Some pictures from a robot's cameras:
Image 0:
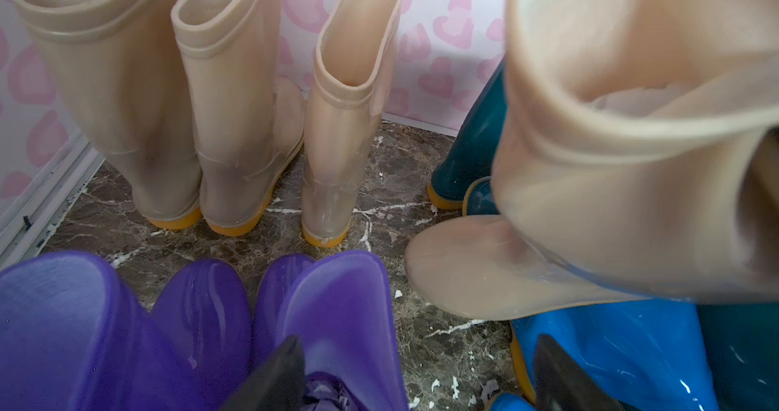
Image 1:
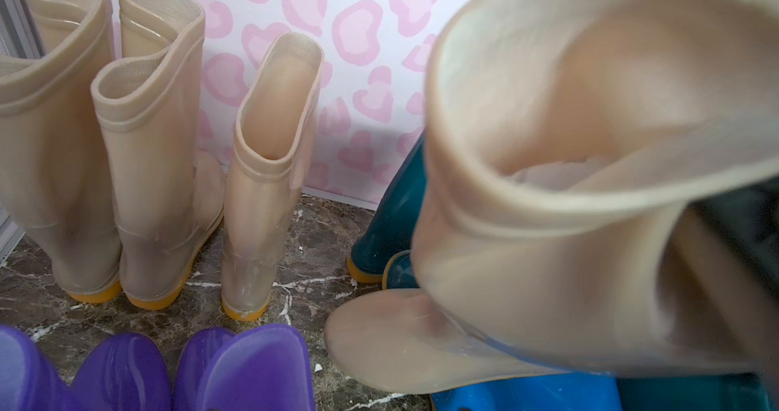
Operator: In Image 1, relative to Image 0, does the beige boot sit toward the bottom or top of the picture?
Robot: bottom
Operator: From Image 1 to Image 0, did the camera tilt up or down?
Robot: down
